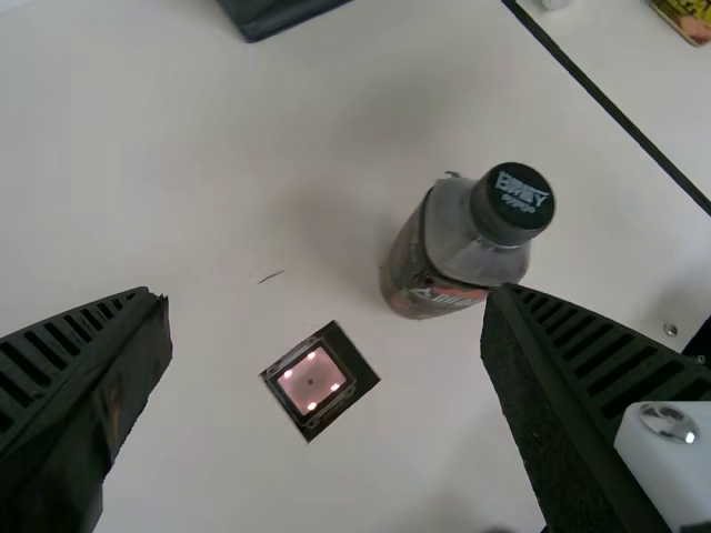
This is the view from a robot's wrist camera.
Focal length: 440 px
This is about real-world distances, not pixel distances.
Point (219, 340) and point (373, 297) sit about 0.12 m from each other.
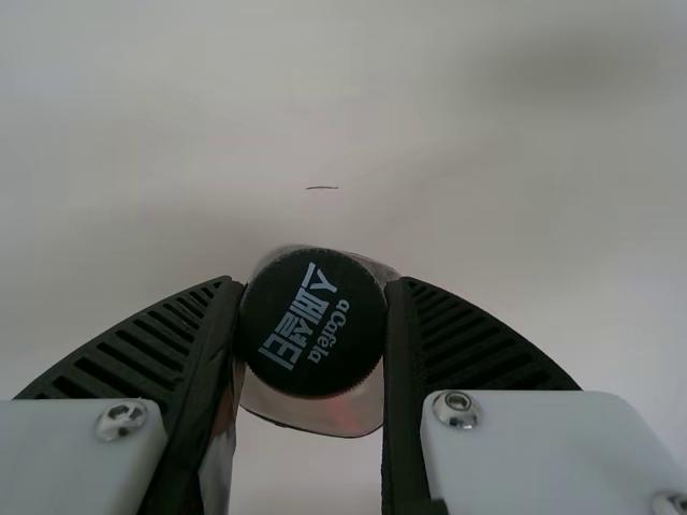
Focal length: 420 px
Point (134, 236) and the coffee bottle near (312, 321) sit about 0.23 m from each other.
